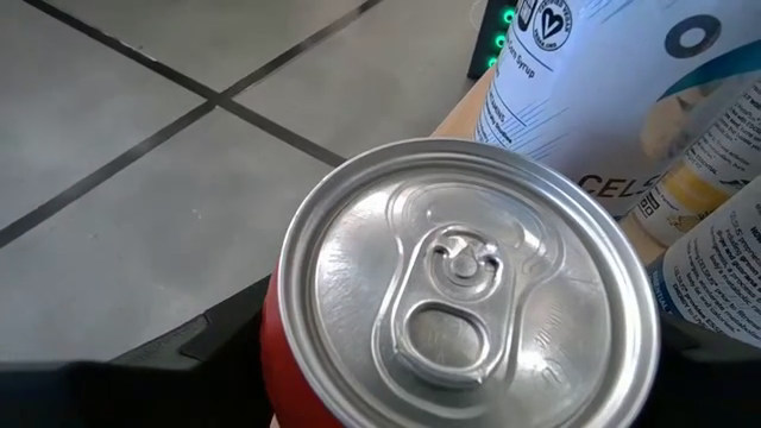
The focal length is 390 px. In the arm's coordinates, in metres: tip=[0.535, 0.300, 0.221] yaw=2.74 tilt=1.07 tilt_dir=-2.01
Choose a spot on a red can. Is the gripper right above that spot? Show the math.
Red can: at (458, 285)
Going straight down, the gripper lands at: (419, 284)
Error right in the picture ≈ -0.001 m
Error up in the picture ≈ -0.026 m
Picture right, in the arm's axes = (cos(yaw), sin(yaw)) = (cos(2.74), sin(2.74)) = (-0.920, 0.391)
Picture up, in the arm's axes = (-sin(yaw), cos(yaw)) = (-0.391, -0.920)
Move = error right * picture right + error up * picture up = -0.001 * (-0.920, 0.391) + (-0.026) * (-0.391, -0.920) = (0.011, 0.024) m
Goal = tip + move = (0.535, 0.300) + (0.011, 0.024) = (0.546, 0.324) m
Length of the move = sqrt(0.011^2 + 0.024^2) = 0.026 m
Lined up (within 0.02 m)? 0.026 >= 0.02, so no
